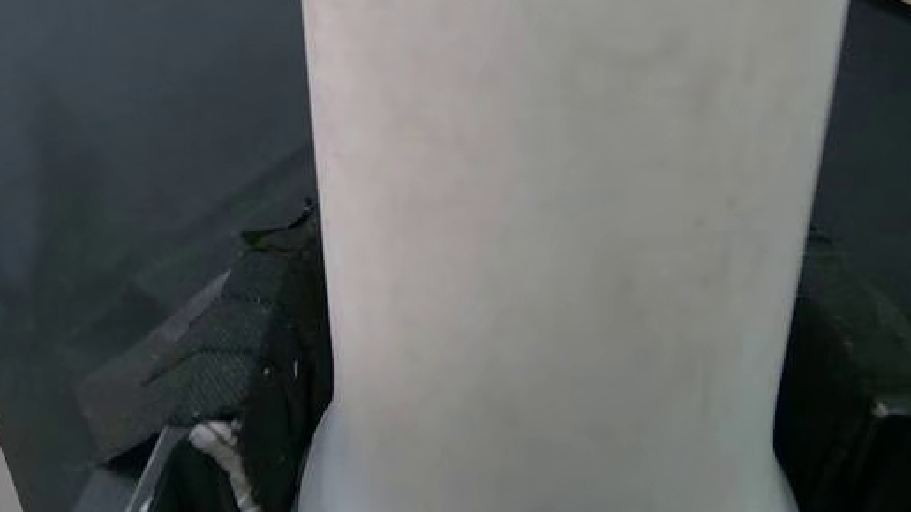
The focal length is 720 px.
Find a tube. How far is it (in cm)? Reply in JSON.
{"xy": [562, 142], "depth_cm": 5.2}
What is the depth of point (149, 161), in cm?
22.0
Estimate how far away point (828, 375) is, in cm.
6.5
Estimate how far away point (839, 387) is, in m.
0.06
